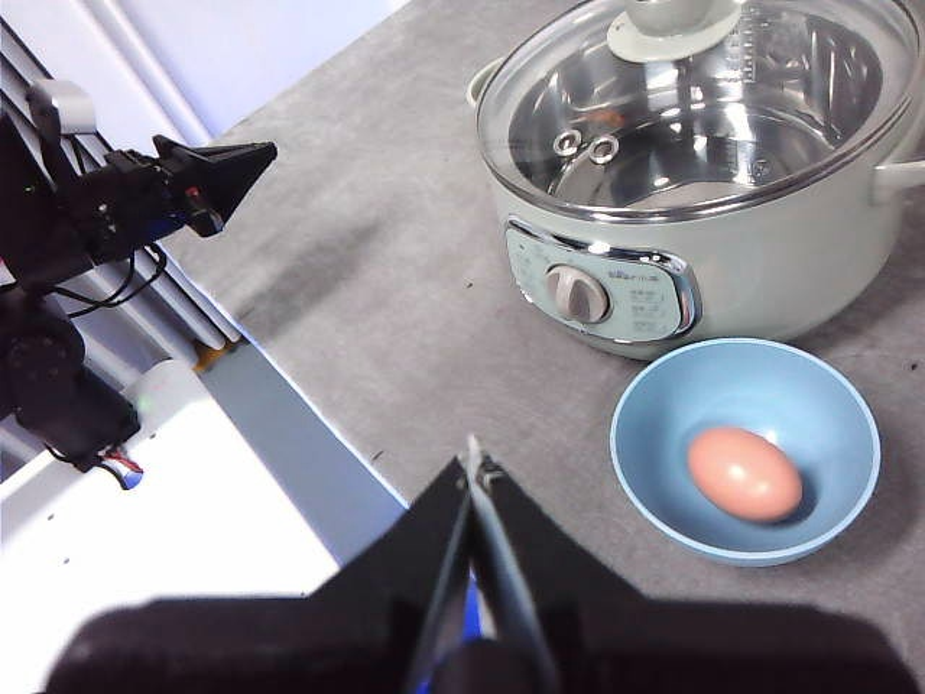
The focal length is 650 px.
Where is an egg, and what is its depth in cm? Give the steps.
Location: (740, 470)
Edges: (725, 511), (762, 439)
Apparent span = √((762 - 725)² + (511 - 439)²) = 81 px
Physical span ≈ 4.1 cm
Distance from the camera = focal length × physical span / apparent span = 650 × 4.1 / 81 = 32.9 cm
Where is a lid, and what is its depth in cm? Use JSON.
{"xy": [593, 133], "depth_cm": 45.5}
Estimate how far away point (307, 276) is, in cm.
59.1
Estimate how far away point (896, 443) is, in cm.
34.8
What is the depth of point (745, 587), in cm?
32.7
